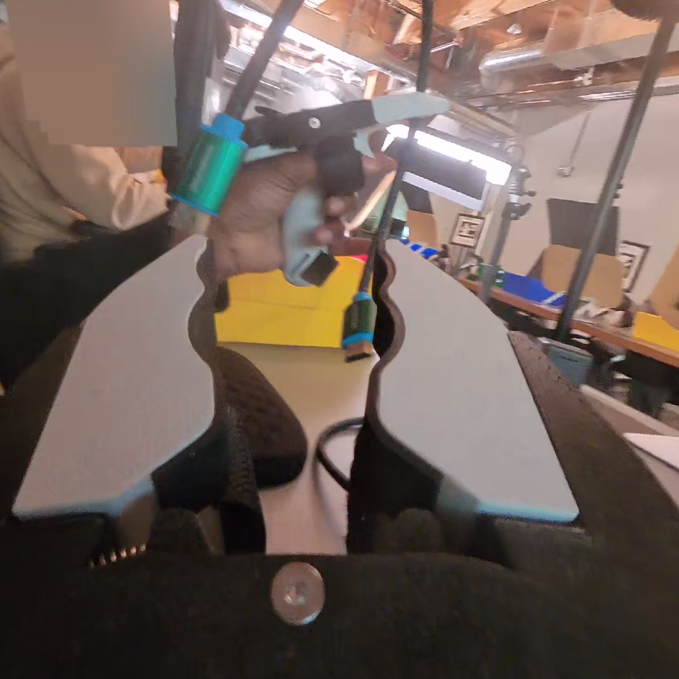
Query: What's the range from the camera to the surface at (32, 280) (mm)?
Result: Approximately 288 mm
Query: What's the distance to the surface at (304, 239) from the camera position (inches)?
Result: Approximately 11.6 in
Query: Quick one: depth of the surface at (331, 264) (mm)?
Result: Approximately 315 mm
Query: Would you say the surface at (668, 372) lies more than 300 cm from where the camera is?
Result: No
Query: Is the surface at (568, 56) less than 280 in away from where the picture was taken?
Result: Yes
